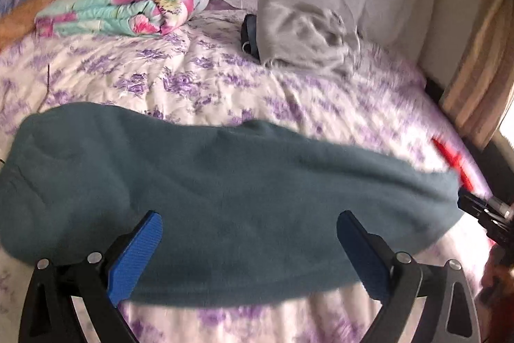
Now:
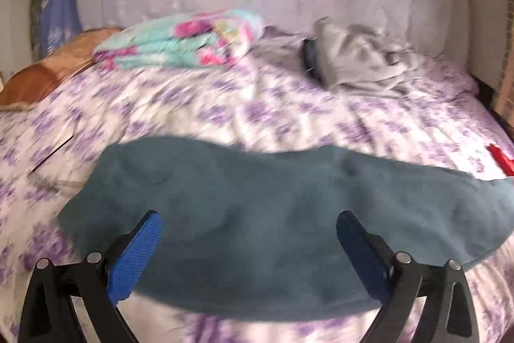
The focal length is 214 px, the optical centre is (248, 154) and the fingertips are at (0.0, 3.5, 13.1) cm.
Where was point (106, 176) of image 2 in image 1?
[21, 151]
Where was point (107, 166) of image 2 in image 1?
[22, 139]
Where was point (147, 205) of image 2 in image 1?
[61, 183]
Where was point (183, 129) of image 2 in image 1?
[99, 98]
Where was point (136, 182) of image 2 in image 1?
[50, 157]
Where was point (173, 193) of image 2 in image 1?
[85, 169]
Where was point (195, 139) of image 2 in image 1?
[108, 108]
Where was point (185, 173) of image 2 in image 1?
[96, 146]
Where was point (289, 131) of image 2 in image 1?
[210, 102]
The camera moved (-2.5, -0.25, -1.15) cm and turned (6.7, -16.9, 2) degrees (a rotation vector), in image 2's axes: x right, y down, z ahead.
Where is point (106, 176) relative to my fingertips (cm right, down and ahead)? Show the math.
Match in image 1: (21, 151)
Lens distortion: too large to triangulate
Depth by eye ≈ 14.1 cm
Right of the camera ≈ -11.2 cm
Down from the camera ≈ 1.8 cm
From the fingertips = (right, down, depth) - fingertips = (-11.2, 1.8, 14.1) - (0.0, 3.5, 13.1) = (-11.2, -1.7, 1.0) cm
If I closed now, would that point be between the fingertips? no
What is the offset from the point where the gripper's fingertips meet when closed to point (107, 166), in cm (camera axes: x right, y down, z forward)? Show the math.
Match in image 1: (22, 139)
Lens distortion: too large to triangulate
Depth by eye ≈ 14.7 cm
Right of the camera ≈ -11.6 cm
Down from the camera ≈ 1.0 cm
From the fingertips = (right, down, depth) - fingertips = (-11.6, 1.0, 14.7) - (0.0, 3.5, 13.1) = (-11.6, -2.5, 1.6) cm
If I closed now, would that point be between the fingertips? no
